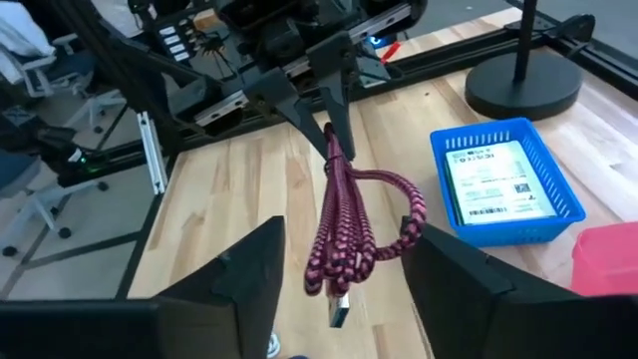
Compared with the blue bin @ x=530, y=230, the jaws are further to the left in the image.
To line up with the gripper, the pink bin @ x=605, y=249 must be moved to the left in this image.
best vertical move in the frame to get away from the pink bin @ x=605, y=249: up
